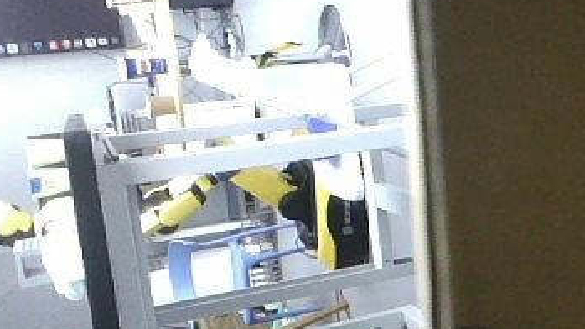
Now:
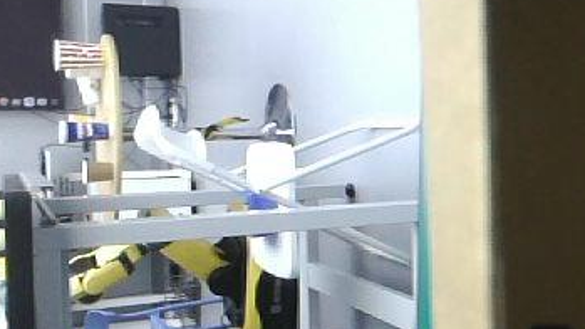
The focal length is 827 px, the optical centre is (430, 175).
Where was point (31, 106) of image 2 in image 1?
[92, 46]
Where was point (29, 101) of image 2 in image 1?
[90, 42]
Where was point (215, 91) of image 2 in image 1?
[268, 18]
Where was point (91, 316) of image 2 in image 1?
[173, 246]
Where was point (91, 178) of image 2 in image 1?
[155, 113]
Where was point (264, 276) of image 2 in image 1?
[332, 198]
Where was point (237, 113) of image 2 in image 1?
[291, 37]
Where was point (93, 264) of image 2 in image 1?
[167, 196]
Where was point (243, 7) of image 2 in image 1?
out of view
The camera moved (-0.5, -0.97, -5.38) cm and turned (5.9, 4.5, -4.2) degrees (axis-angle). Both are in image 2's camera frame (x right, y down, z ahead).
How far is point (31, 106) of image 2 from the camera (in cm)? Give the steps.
Match in image 1: (92, 46)
Lens distortion: small
Without the rotation = (92, 46) rotated by (-5.9, -4.5, 4.2) degrees = (26, 102)
Shift in x = 26 − 31 = -5 px, too small to triangulate
Depth by eye ≈ 511.2 cm
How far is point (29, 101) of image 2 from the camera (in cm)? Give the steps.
Match in image 1: (90, 42)
Lens distortion: small
Without the rotation = (90, 42) rotated by (-5.9, -4.5, 4.2) degrees = (24, 98)
Shift in x = 24 − 29 = -5 px, too small to triangulate
Depth by eye ≈ 509.7 cm
